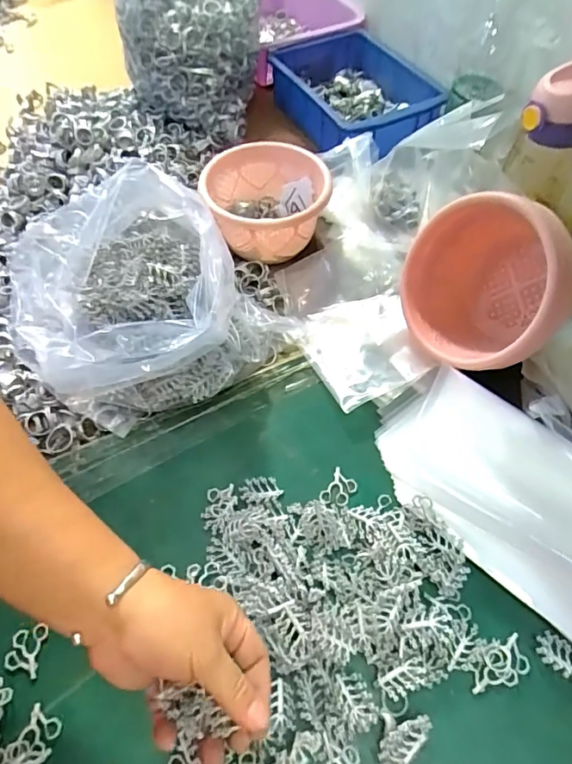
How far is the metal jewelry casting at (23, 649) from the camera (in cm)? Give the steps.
Edges: (45, 626), (29, 679)
True size ≈ 4.2 cm
Apparent size = √((45 − 29)² + (679 − 626)²) = 55 px
Focal length ≈ 490 px
Distance from the camera = focal length × true size ÷ apparent size = 490 × 4.2 ÷ 55 = 37.4 cm
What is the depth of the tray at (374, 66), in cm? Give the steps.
Edges: (273, 95), (447, 95)
True size ≈ 25.4 cm
Apparent size = 447 − 273 = 174 px
Distance from the camera = focal length × true size ÷ apparent size = 490 × 25.4 ÷ 174 = 71.5 cm
